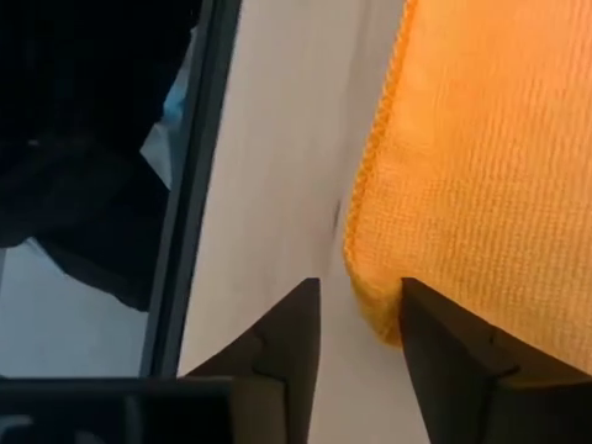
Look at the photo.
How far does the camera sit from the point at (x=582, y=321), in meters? 0.086 meters
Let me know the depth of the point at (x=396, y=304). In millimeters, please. 107 millimeters
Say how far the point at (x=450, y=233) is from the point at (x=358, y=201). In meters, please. 0.026 meters
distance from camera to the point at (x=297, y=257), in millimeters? 131 millimeters
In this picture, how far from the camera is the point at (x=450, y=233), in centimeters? 10.1 centimeters
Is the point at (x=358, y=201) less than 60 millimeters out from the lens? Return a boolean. False
